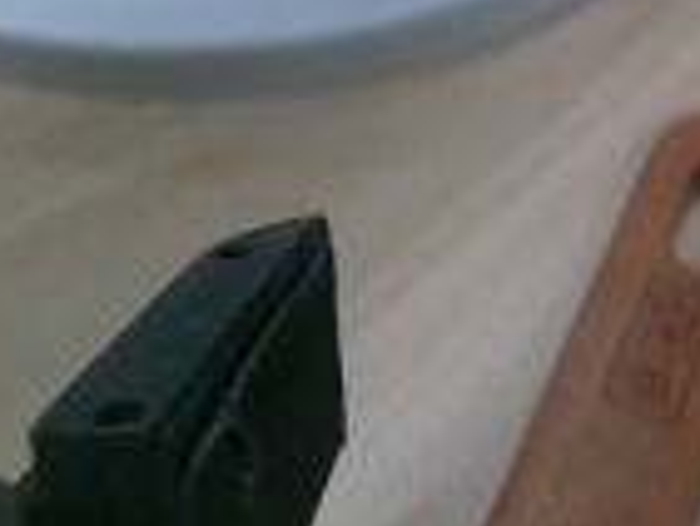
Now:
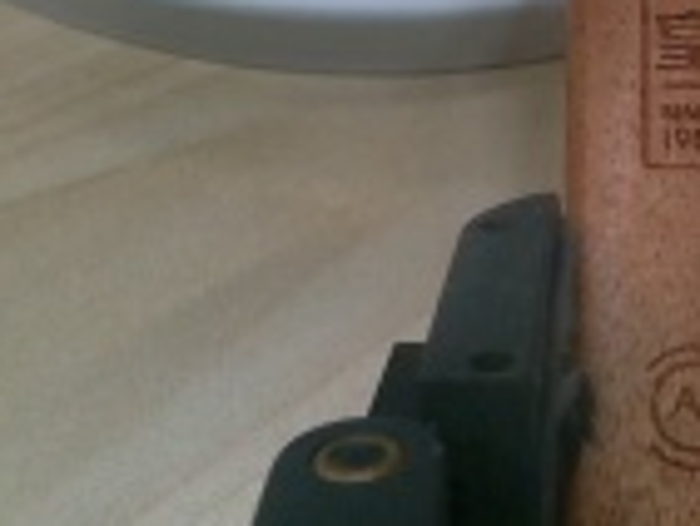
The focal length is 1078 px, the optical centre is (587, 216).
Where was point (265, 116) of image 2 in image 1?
[222, 136]
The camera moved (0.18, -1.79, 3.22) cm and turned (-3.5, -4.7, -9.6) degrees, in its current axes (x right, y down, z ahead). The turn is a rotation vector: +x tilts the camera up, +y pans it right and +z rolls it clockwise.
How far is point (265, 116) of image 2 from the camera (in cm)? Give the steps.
In image 1: (222, 136)
Lens distortion: small
Corrected for the turn = (222, 136) rotated by (3.5, 4.7, 9.6) degrees = (339, 21)
Shift in y = 21 - 116 = -95 px
Pixels from centre = 21 - 216 = -195 px
Depth = (focal length * move down - pixels from centre * move ahead) / shift = (1078 * (-1.79) - (-195) * 3.22) / (-95) = (-1929.62 - (-627.9)) / (-95) = -1301.72 / (-95) = 13.7 cm
